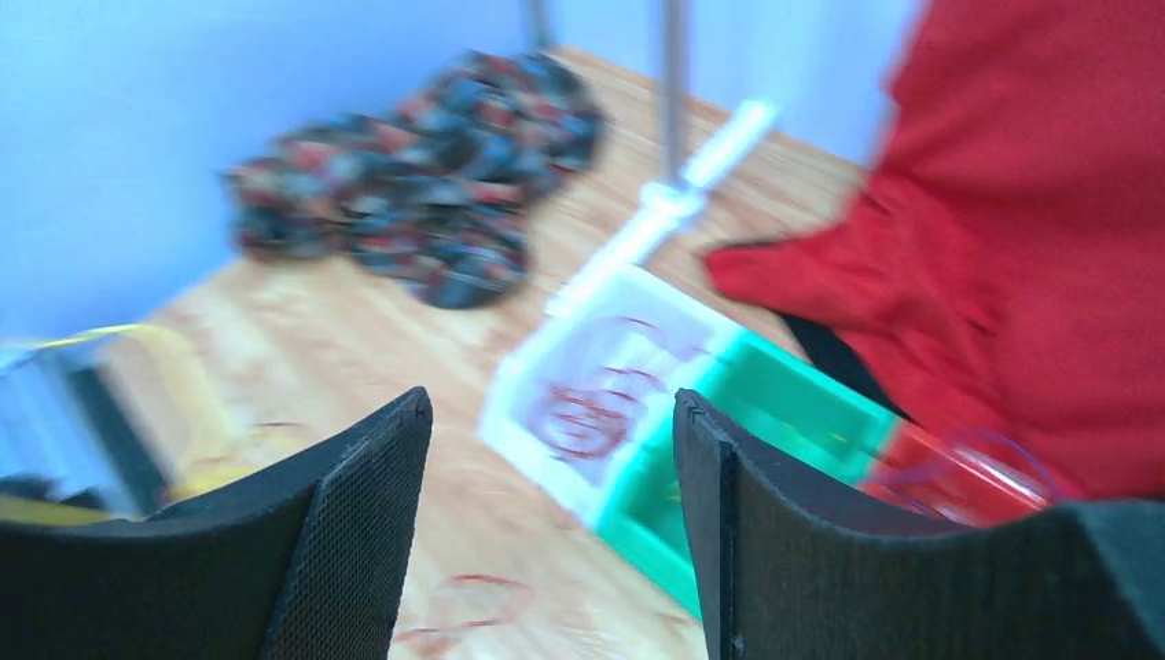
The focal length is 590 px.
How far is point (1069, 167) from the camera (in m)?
0.38
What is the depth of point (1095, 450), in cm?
33.9
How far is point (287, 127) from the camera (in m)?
0.68
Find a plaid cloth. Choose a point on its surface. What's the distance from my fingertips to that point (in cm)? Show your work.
Where the fingertips would meet: pixel (553, 404), depth ≈ 14.9 cm
Plaid cloth: pixel (401, 189), depth ≈ 59.0 cm
Forward = object depth - fingertip depth = 59.0 - 14.9 = 44.1 cm
Right of the fingertips ≈ -16.9 cm
Down from the fingertips ≈ -15.7 cm
Straight-line distance = √(forward² + right² + down²) = √(44.1² + (-16.9)² + (-15.7)²) = 49.8 cm
